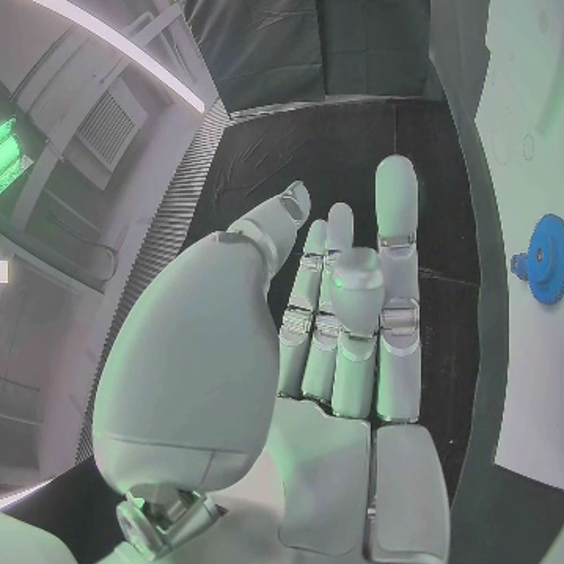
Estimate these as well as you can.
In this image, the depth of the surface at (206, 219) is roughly 1159 mm.
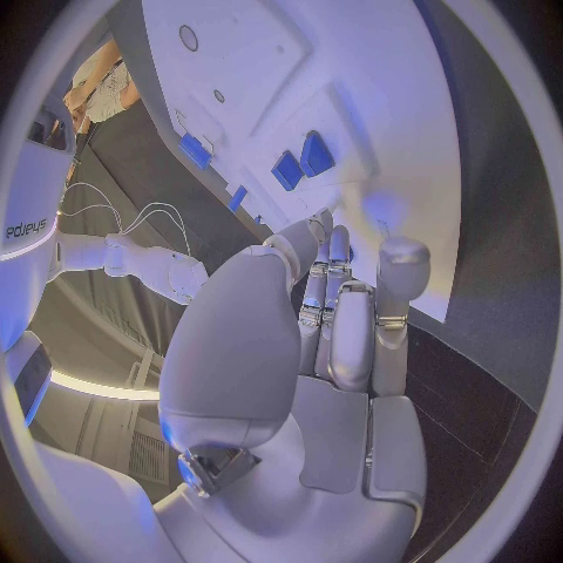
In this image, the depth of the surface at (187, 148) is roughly 216 mm.
